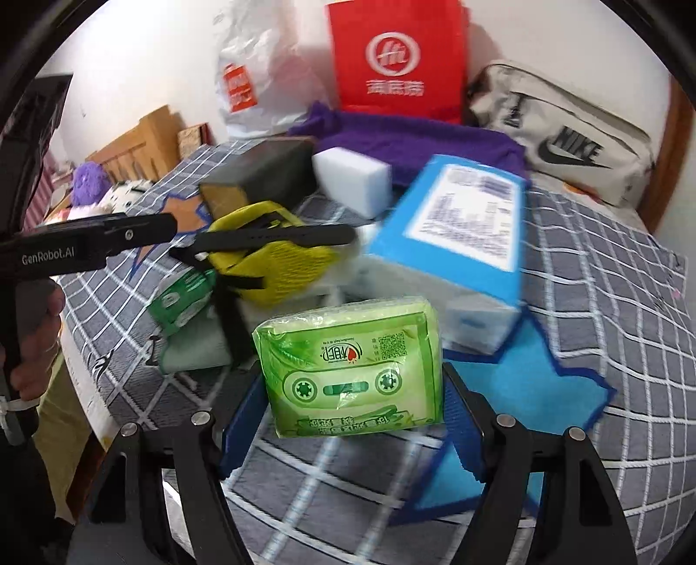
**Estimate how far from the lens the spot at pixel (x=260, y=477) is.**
roughly 0.119m

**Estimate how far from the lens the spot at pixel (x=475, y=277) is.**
roughly 0.127m

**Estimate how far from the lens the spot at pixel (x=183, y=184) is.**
roughly 0.370m

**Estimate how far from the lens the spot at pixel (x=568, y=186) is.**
roughly 0.305m

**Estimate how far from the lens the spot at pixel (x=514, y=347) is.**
roughly 0.155m

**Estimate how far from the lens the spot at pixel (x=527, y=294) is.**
roughly 0.183m

